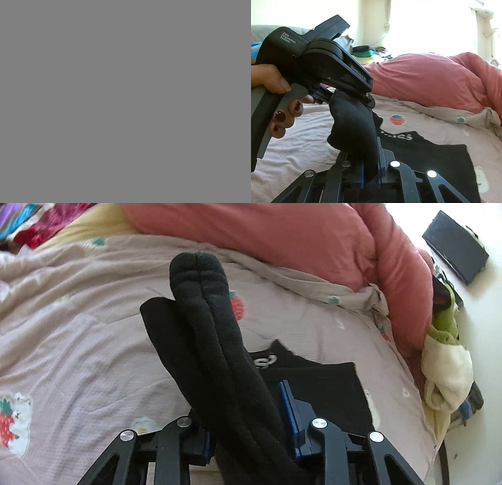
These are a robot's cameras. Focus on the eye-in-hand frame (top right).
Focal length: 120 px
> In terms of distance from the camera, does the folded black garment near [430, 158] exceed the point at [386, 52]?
no
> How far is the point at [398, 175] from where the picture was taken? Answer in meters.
0.067 meters
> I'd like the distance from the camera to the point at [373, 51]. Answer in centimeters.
197.6 centimeters
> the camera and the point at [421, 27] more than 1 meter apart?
yes
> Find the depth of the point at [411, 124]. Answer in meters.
0.394 meters
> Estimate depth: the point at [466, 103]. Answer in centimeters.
41.2 centimeters
